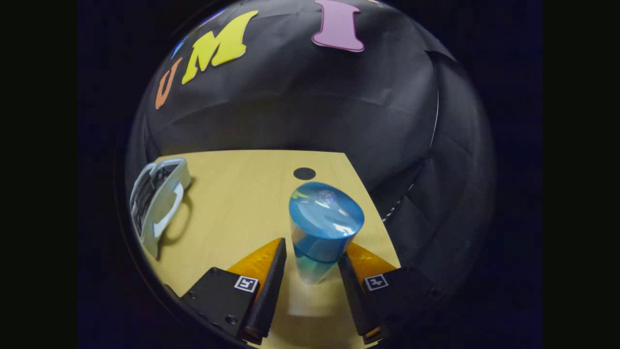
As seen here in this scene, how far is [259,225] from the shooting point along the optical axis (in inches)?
10.57

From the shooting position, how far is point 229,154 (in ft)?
1.639

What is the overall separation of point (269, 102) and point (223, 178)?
32.1 cm

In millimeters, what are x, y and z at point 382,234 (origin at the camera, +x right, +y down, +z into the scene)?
(139, 94, 259)

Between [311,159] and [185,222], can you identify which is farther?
[311,159]

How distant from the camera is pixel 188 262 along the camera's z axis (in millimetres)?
182

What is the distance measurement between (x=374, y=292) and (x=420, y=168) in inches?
31.29

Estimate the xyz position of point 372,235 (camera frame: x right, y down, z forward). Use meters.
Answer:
(0.118, 0.093, 0.258)

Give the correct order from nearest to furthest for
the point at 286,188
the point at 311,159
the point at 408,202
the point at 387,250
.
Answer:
the point at 387,250, the point at 286,188, the point at 311,159, the point at 408,202

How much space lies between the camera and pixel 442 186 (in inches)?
19.82

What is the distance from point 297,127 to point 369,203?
1.257 ft

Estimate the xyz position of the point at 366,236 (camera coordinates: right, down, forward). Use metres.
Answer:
(0.105, 0.093, 0.257)

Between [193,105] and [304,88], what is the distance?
431 mm

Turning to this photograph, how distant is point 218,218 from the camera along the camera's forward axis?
27.2cm

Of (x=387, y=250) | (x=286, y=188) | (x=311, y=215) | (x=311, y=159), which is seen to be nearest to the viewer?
(x=311, y=215)

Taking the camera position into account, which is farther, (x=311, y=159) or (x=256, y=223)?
(x=311, y=159)

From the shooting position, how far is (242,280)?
7.4 centimetres

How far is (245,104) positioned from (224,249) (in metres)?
0.509

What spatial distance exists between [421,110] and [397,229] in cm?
72.0

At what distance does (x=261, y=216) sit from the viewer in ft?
0.935

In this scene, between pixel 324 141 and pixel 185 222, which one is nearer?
pixel 185 222

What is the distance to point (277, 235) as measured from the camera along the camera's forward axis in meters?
0.251

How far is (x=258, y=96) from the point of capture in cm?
43.4
